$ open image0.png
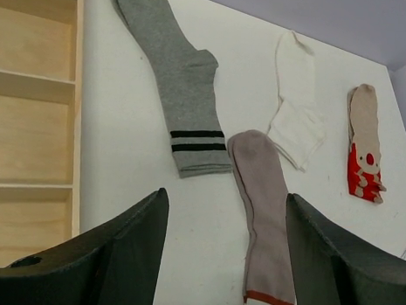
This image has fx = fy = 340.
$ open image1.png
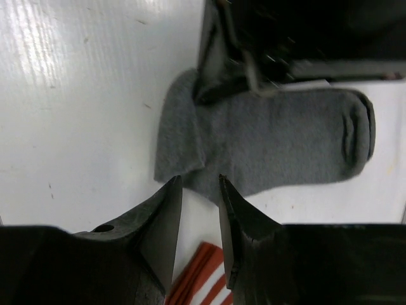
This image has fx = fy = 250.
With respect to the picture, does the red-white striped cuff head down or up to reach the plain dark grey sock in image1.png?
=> Up.
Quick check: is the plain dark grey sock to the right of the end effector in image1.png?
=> Yes.
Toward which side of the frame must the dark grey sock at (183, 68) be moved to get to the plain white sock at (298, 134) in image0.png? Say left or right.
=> Right.
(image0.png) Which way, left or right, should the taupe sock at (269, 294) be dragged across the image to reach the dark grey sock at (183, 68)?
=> Left.
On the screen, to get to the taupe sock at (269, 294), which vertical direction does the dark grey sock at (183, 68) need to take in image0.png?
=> Down.
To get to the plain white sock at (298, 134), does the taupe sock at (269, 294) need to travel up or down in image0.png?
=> Up.
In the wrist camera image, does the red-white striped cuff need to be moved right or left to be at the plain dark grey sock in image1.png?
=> Right.
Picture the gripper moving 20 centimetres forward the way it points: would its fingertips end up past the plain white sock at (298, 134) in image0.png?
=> No.
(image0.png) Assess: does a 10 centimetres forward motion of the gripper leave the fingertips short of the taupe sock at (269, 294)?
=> No.
